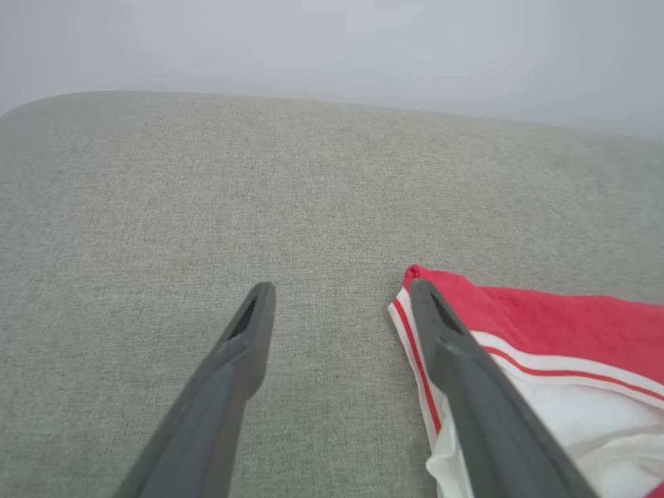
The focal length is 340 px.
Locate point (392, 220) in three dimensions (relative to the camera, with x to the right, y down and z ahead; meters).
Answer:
(0.044, -0.022, 0.252)

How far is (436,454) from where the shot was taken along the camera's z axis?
0.515 ft

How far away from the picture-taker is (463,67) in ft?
1.655

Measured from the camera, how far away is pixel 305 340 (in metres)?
0.192

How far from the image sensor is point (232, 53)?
46.3 cm

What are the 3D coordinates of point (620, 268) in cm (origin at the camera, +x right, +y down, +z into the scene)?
(21.4, 1.4, 24.2)

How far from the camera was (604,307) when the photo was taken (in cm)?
20.0

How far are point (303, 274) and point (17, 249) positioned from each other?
7.33 inches

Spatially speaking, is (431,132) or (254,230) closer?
(254,230)

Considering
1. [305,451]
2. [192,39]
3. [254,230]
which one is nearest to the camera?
[305,451]

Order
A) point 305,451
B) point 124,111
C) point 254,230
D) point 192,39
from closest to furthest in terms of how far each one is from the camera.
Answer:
point 305,451, point 254,230, point 124,111, point 192,39

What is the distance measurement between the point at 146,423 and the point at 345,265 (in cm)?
13.4

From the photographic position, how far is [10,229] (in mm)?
232

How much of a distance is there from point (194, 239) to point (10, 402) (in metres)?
0.122

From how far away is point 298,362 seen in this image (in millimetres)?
185

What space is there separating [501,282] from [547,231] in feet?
0.241

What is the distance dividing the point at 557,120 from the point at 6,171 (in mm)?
755

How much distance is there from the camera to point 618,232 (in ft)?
0.870

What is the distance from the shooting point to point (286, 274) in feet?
0.711

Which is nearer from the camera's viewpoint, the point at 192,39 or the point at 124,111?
the point at 124,111

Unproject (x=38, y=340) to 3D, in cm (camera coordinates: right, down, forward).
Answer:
(-15.7, 4.9, 18.4)

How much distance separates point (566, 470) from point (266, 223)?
0.214 meters

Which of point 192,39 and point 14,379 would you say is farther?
point 192,39
